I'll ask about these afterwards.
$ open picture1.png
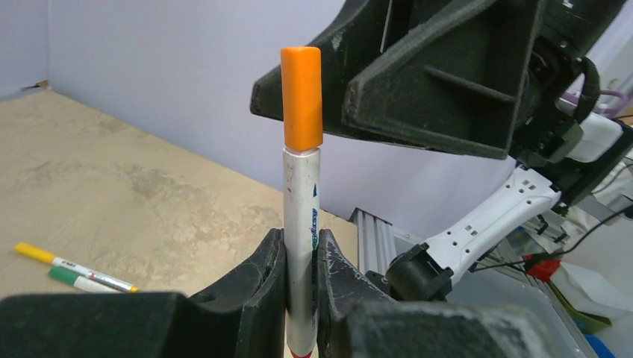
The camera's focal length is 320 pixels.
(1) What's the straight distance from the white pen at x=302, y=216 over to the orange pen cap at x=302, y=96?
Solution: approx. 1.6 inches
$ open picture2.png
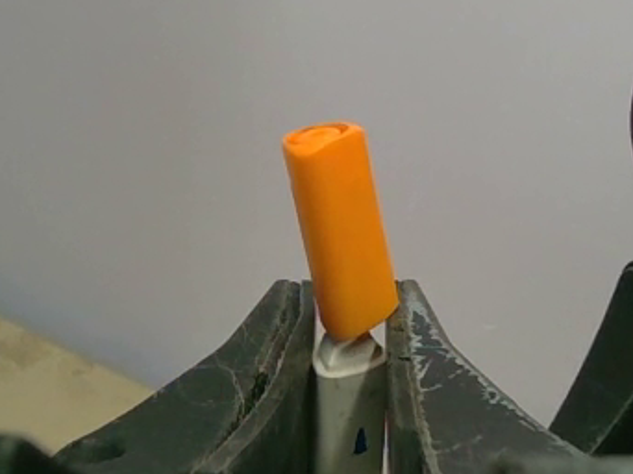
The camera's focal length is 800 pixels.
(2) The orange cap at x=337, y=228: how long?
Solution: approx. 1.3 inches
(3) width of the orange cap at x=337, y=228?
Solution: approx. 0.5 inches
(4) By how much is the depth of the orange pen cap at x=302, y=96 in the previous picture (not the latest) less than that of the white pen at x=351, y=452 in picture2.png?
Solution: 0.9 inches
